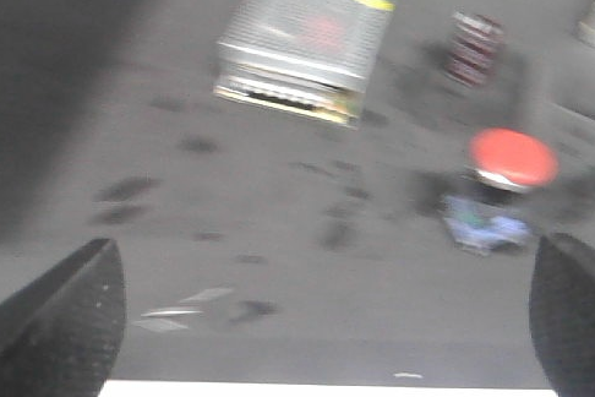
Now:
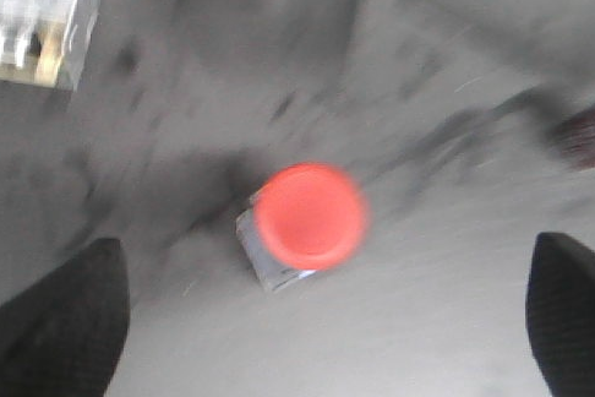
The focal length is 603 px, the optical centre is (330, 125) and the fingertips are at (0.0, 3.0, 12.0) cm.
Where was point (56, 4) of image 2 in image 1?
[352, 80]
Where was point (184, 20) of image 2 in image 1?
[410, 104]
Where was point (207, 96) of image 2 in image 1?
[427, 141]
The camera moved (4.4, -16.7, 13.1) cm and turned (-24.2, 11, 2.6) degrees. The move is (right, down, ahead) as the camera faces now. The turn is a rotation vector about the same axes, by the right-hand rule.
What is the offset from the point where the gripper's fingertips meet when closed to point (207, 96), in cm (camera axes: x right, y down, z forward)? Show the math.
In image 1: (427, 141)
Lens distortion: small
Corrected for the turn = (427, 141) rotated by (24.2, -11, -2.6) degrees = (306, -128)
Disparity in y = -128 − 96 = -224 px
Pixels from centre = -128 − 125 = -253 px
Depth = (focal length × move down − pixels from centre × move ahead) / disparity = (603 × (-16.7) − (-253) × 13.1) / (-224) = (-10070.1 − (-3314.3)) / (-224) = -6755.8 / (-224) = 30.2 cm
Right of the camera = (x − centre x) × depth / focal length = (207 − 330) × 30.2 / 603 = -6.2 cm
Down from the camera = (y − centre y) × depth / focal length = (96 − 125) × 30.2 / 603 = -1.5 cm
From the fingertips = (right, down, depth) − fingertips = (-6.2, -1.5, 30.2) − (0.0, 3.0, 12.0) = (-6.2, -4.5, 18.2) cm
Between the fingers? no
